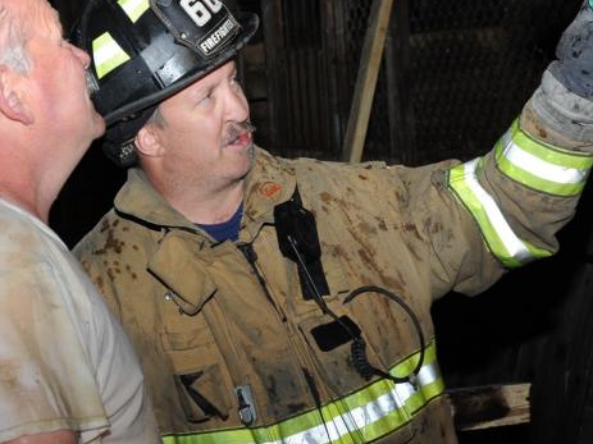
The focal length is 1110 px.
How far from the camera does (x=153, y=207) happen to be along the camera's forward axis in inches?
109

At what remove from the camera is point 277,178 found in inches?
111

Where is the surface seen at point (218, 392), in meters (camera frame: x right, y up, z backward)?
(-0.18, -0.40, -2.61)

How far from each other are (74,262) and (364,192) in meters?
1.04

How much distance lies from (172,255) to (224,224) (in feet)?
0.81

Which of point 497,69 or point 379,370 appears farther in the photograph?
point 497,69

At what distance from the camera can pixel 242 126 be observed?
9.37 feet

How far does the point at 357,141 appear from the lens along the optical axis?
4.52m

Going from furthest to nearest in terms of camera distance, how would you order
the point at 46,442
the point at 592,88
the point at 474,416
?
the point at 474,416 > the point at 592,88 > the point at 46,442

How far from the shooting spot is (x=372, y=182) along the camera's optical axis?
2863mm

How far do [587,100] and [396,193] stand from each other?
572mm

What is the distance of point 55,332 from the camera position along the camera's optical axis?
1.80 m

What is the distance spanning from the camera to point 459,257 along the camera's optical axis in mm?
2752

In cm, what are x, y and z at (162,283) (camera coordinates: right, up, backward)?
(-33, -15, -270)

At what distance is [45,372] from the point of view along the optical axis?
176 centimetres

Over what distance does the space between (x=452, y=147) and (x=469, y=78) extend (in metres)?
0.34

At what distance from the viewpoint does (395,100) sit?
536 cm

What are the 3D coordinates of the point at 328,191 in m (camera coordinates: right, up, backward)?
(0.08, 0.08, -2.83)

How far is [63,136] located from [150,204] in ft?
2.32

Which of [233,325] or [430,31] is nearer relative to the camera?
[233,325]

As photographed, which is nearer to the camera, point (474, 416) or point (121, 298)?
point (121, 298)

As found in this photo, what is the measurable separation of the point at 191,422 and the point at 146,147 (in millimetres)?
741

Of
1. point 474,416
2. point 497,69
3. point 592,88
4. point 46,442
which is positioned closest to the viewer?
point 46,442
